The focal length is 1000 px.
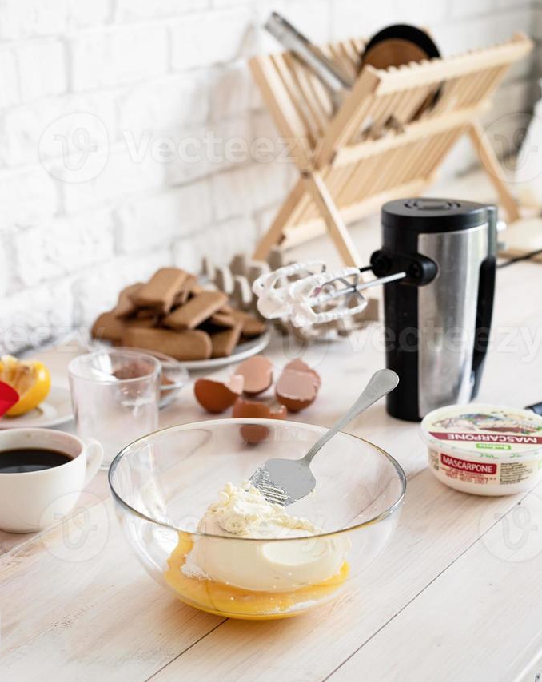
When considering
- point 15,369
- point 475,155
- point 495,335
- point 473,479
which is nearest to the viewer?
point 473,479

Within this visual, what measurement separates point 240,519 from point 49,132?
2.34ft

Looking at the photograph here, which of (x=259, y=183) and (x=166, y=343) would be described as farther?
(x=259, y=183)

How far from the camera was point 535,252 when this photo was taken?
1.48m

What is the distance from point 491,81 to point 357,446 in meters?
1.13

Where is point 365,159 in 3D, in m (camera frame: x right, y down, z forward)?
(0.15, -0.28, 1.56)

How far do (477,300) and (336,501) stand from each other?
330 millimetres

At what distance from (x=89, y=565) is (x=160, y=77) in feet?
2.68

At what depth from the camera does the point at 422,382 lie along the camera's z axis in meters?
1.05

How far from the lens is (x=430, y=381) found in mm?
1049

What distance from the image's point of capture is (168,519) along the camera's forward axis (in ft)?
2.73

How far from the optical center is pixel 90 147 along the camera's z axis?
132cm

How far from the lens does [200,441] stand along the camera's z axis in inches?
34.3

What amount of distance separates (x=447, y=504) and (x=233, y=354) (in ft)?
1.27

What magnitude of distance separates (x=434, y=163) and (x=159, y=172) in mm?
615

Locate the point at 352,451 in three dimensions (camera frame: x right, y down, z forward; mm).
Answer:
(69, 93, 835)

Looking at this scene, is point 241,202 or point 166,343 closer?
point 166,343

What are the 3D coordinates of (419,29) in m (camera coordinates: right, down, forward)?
(0.23, -0.49, 1.57)

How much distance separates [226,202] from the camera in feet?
5.21

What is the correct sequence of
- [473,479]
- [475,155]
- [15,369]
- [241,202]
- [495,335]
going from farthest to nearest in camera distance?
[475,155], [241,202], [495,335], [15,369], [473,479]

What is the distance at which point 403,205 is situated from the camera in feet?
3.39

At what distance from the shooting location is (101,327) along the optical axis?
1.23 meters

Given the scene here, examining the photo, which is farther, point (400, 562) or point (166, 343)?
point (166, 343)
